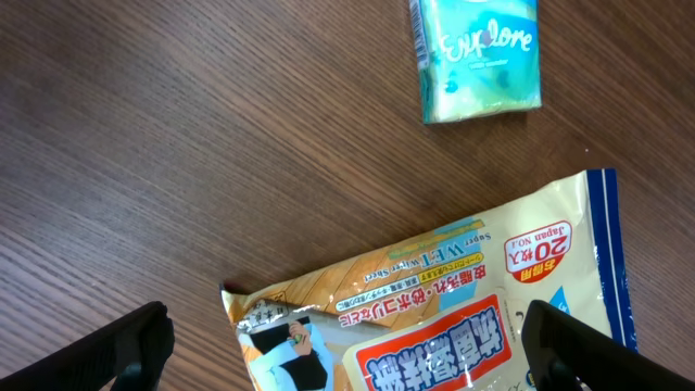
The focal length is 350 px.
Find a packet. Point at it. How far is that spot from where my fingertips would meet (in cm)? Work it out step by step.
Where the fingertips would meet: at (344, 321), depth: about 9.5 cm
Packet: at (476, 34), depth: about 15.6 cm
Ahead = object depth - fingertip depth = 15.6 - 9.5 = 6.1 cm
Right of the fingertips: about 5.8 cm
Down from the fingertips: about -10.6 cm
Total distance = sqrt(ahead^2 + right^2 + down^2) = sqrt(6.1^2 + 5.8^2 + (-10.6)^2) = 13.5 cm
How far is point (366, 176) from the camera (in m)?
0.195
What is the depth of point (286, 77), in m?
0.180
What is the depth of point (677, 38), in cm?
19.2
